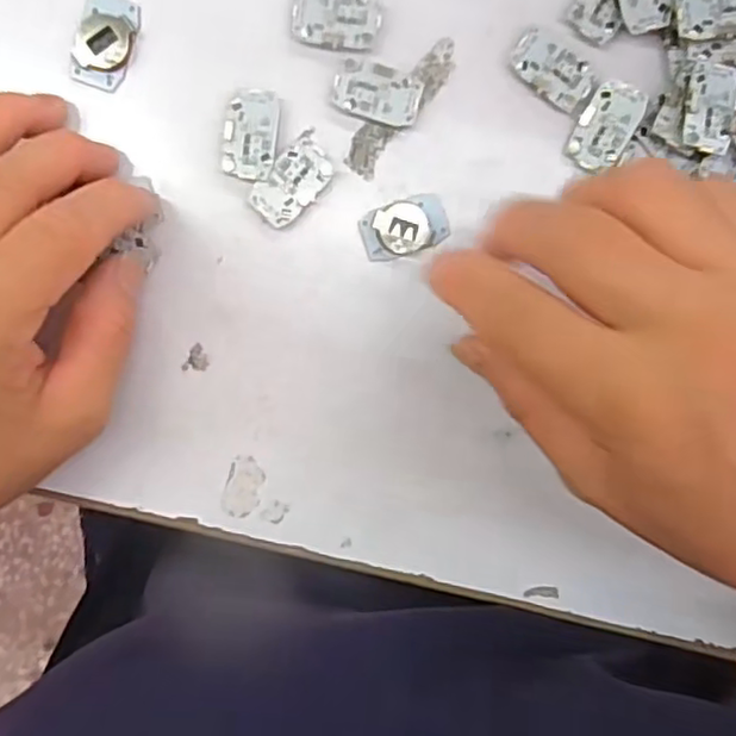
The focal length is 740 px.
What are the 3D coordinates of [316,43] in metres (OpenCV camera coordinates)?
(-0.018, -0.111, 0.253)

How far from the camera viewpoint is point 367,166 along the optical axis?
10.33 inches

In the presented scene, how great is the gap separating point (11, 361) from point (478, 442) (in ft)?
0.516

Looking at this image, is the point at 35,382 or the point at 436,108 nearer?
the point at 35,382

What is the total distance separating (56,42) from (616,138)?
0.194m

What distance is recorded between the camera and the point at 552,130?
259 millimetres

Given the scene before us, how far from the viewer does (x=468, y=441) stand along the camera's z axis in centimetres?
27.2

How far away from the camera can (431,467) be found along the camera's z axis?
0.895 feet

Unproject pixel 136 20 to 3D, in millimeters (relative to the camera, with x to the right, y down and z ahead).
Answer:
(-79, -119, 253)

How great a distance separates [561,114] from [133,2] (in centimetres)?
15.2

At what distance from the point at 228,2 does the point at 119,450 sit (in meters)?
0.162

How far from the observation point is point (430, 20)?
25.7 cm

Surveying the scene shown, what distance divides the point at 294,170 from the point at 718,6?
0.498 feet

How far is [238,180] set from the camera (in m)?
0.257

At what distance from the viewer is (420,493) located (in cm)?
27.4

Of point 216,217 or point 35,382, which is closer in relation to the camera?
point 35,382

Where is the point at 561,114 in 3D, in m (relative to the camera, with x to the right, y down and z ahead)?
(0.068, -0.088, 0.259)

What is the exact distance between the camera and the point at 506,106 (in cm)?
25.9

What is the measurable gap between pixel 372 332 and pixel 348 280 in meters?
0.021

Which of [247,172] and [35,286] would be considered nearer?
[35,286]

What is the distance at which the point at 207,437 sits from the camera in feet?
0.885
